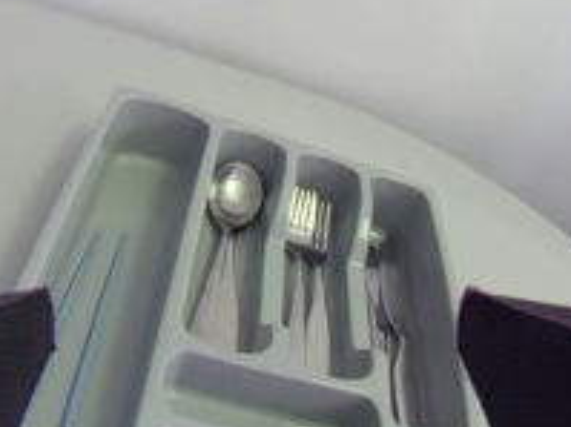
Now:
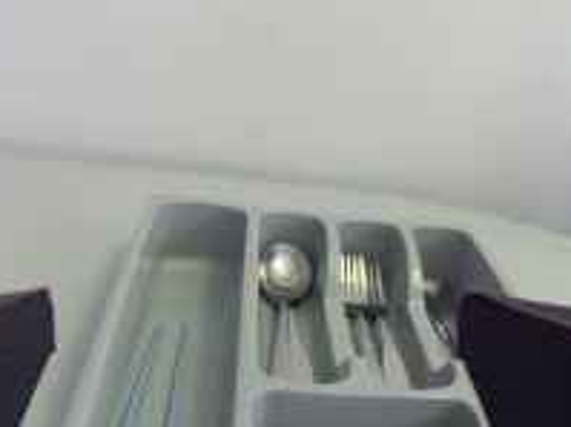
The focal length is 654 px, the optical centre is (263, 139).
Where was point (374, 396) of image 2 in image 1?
[288, 377]
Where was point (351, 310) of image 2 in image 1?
[291, 252]
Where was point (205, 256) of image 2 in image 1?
[160, 157]
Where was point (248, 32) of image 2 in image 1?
out of view
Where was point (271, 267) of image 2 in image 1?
[222, 188]
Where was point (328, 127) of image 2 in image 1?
[318, 31]
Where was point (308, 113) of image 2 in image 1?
[301, 12]
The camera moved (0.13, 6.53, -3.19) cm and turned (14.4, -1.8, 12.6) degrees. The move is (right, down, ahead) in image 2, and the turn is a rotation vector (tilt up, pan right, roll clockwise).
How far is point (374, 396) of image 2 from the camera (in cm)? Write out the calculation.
Match in image 1: (288, 377)
Lens distortion: too large to triangulate
Estimated depth ≈ 33.4 cm
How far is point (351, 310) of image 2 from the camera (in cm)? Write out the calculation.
Match in image 1: (291, 252)
Lens distortion: too large to triangulate
Estimated depth ≈ 49.8 cm
